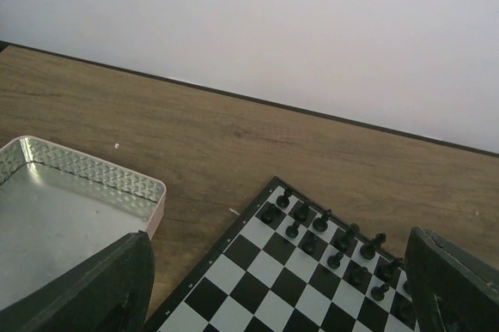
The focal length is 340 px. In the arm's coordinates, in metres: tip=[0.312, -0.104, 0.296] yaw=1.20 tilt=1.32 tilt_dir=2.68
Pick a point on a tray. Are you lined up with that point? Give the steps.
Tray: at (69, 202)
Going straight down, the gripper lands: below the image
Offset right in the image ≈ -0.156 m
Offset up in the image ≈ 0.181 m
Image right, in the arm's axes = (cos(yaw), sin(yaw)) = (cos(1.20), sin(1.20)) = (0.362, 0.932)
Image up, in the arm's axes = (-sin(yaw), cos(yaw)) = (-0.932, 0.362)
Move = offset right × image right + offset up × image up = -0.156 × (0.362, 0.932) + 0.181 × (-0.932, 0.362) = (-0.225, -0.080) m
Goal = tip + move = (0.312, -0.104) + (-0.225, -0.080) = (0.087, -0.184) m
Length of the move = √((-0.225)² + (-0.080)²) = 0.239 m
Lined up (within 0.02 m)? 0.239 ≥ 0.02, so no
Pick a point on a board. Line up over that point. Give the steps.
Board: at (256, 282)
Going straight down, the gripper lands: below the image
Offset right in the image ≈ 0.059 m
Offset up in the image ≈ 0.117 m
Image right, in the arm's axes = (cos(yaw), sin(yaw)) = (cos(1.20), sin(1.20)) = (0.362, 0.932)
Image up, in the arm's axes = (-sin(yaw), cos(yaw)) = (-0.932, 0.362)
Move = offset right × image right + offset up × image up = 0.059 × (0.362, 0.932) + 0.117 × (-0.932, 0.362) = (-0.088, 0.097) m
Goal = tip + move = (0.312, -0.104) + (-0.088, 0.097) = (0.224, -0.007) m
Length of the move = √((-0.088)² + 0.097²) = 0.131 m
Lined up before moving (within 0.02 m)? 0.131 ≥ 0.02, so no
